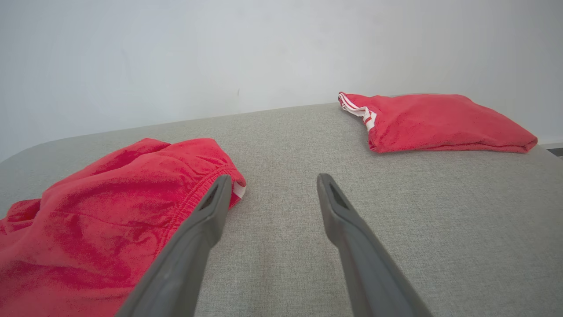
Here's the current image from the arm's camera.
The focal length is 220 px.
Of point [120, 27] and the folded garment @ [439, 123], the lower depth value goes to the folded garment @ [439, 123].
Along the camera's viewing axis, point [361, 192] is 231 mm out.
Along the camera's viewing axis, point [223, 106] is 619 mm out.
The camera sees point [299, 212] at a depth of 219 mm.
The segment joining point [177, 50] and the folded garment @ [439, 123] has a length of 589 mm.
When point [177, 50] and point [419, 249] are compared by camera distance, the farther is point [177, 50].
